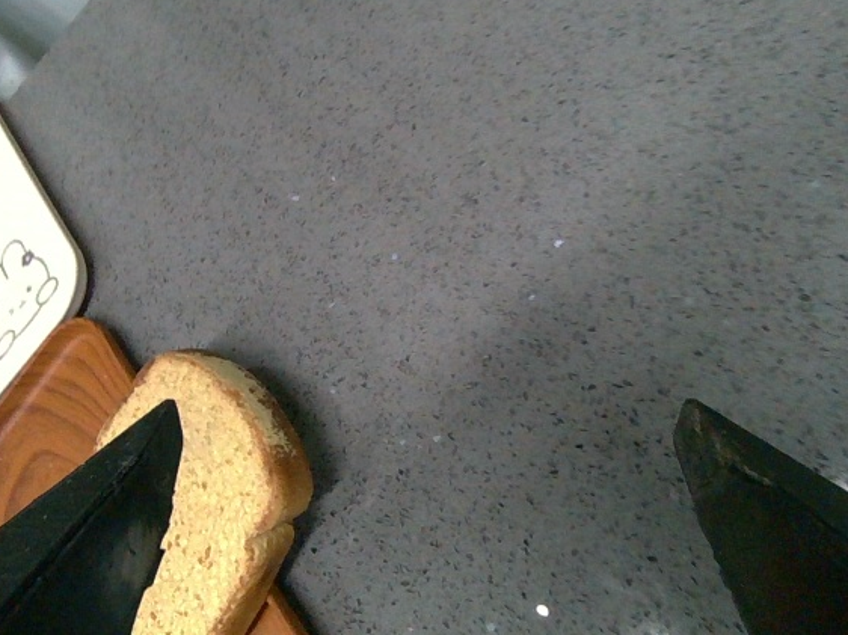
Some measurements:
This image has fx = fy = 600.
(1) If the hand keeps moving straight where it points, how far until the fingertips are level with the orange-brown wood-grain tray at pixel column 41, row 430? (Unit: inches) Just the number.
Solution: 7.0
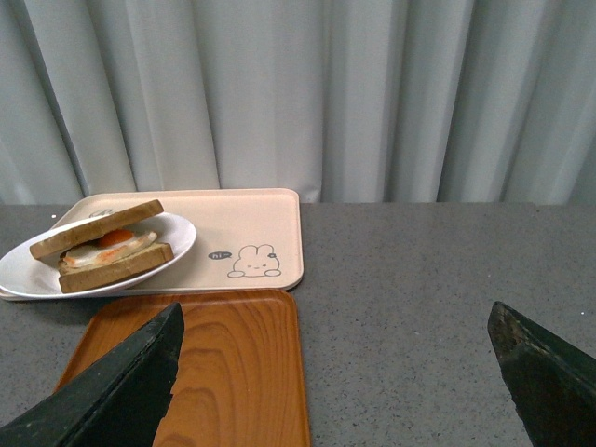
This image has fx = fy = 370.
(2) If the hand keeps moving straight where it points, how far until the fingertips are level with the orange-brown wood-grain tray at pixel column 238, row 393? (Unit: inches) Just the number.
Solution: 5.3
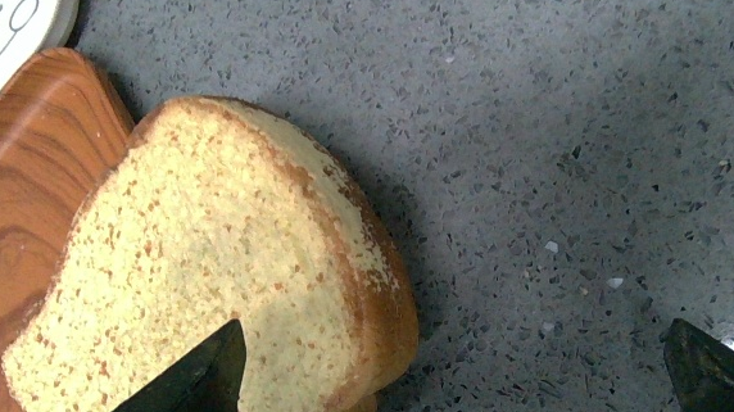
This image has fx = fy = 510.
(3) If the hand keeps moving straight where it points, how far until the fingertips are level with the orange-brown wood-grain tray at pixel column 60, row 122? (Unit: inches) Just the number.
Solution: 4.9
